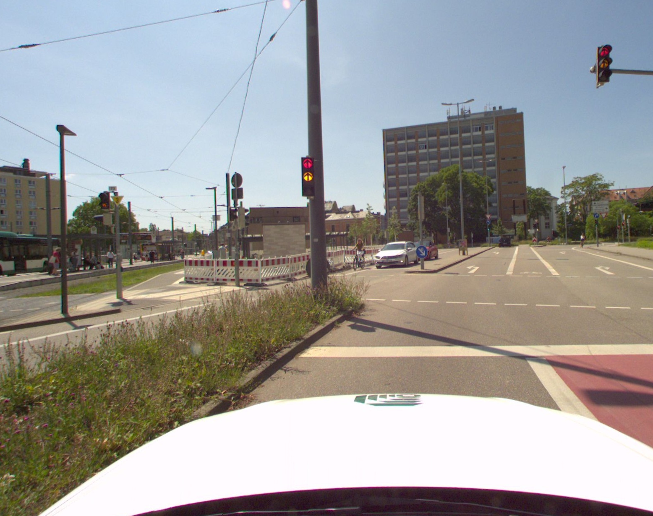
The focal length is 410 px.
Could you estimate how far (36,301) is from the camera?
16221 millimetres

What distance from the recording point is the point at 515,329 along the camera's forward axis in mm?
6579

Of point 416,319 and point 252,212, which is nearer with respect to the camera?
point 416,319

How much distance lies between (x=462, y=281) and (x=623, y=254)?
22.5 metres

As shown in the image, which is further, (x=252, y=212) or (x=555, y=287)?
(x=252, y=212)

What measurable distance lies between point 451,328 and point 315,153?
15.0 ft

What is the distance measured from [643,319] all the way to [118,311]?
12203mm

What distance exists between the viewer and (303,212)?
65120 mm

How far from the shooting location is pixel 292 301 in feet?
25.1

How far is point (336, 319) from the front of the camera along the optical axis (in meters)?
7.51

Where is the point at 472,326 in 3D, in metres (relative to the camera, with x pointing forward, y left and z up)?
(6.89, -2.60, -1.18)

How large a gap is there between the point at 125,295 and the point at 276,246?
12122 millimetres

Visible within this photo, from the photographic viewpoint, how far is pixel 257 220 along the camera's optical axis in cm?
6447

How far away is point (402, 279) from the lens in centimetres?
1571

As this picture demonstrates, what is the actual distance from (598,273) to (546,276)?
111 inches

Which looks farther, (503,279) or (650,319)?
(503,279)

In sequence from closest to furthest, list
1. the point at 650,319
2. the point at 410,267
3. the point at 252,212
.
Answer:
1. the point at 650,319
2. the point at 410,267
3. the point at 252,212

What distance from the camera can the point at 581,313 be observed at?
7.63m

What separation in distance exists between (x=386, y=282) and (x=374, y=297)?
3856mm

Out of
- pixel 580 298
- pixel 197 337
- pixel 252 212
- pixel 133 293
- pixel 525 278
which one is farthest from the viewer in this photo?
pixel 252 212

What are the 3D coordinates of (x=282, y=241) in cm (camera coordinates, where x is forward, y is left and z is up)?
(2712, 265, 110)

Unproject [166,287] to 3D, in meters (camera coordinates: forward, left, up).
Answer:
(18.20, 6.48, -1.19)

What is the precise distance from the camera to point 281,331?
593 centimetres
